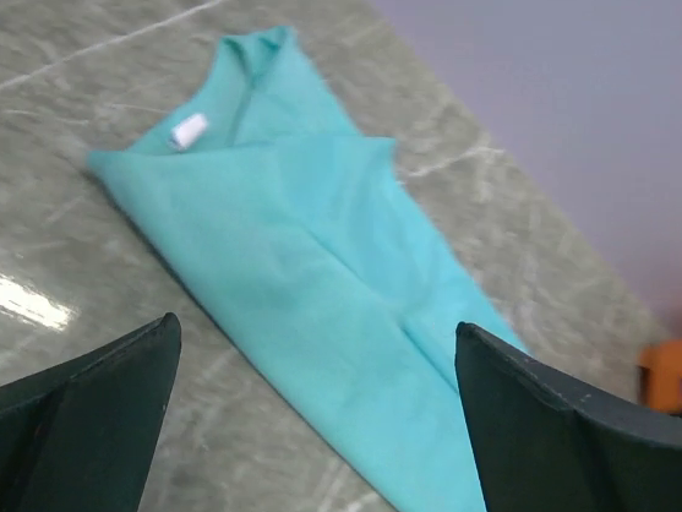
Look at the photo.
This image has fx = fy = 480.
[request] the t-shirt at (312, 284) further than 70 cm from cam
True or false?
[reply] False.
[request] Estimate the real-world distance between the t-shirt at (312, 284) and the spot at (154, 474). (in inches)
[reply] 6.7 in.
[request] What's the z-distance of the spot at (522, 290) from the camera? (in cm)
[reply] 57.5 cm.
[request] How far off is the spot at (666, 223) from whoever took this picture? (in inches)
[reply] 24.2 in.
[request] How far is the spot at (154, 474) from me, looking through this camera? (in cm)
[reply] 29.6 cm.
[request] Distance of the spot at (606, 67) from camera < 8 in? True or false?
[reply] False.
